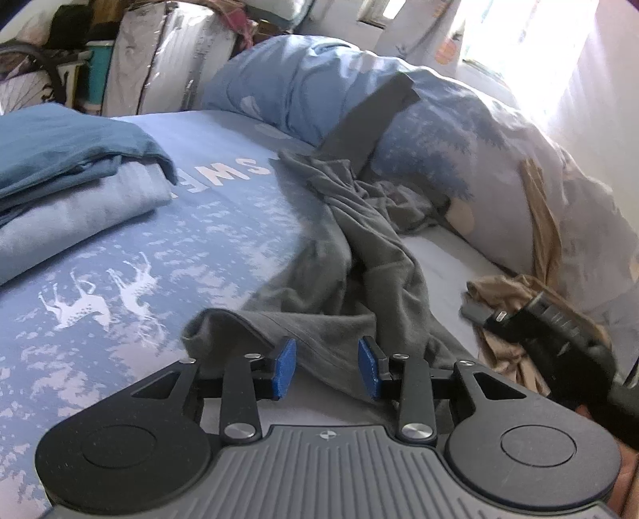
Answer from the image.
Prompt: how far away is the bed at column 224, row 208 from the camera in this shot
In metres, please.
Response: Its depth is about 0.307 m.

Prompt: How far into the scene is pixel column 159, row 201, counting from the camera (metres)?
Response: I'd say 0.235 m.

Prompt: The blue pillow at column 320, row 84 — depth (metres)?
Response: Estimated at 0.522 m.

Prompt: Estimate the camera's range to the grey garment at column 340, row 280. In metres, please.
Response: Its depth is about 0.221 m.

